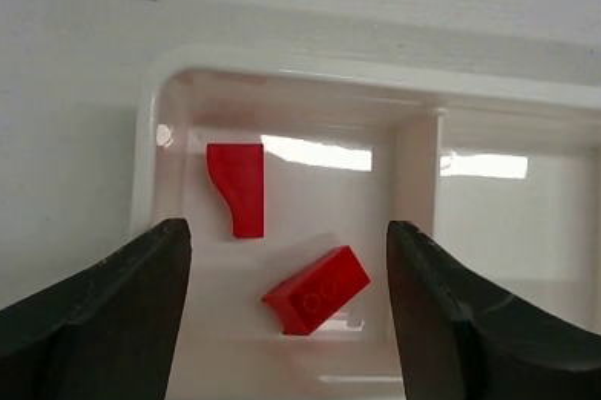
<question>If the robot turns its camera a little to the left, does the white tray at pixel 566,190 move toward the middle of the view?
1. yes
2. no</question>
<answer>2</answer>
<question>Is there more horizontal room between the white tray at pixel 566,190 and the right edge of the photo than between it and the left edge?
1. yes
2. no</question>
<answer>2</answer>
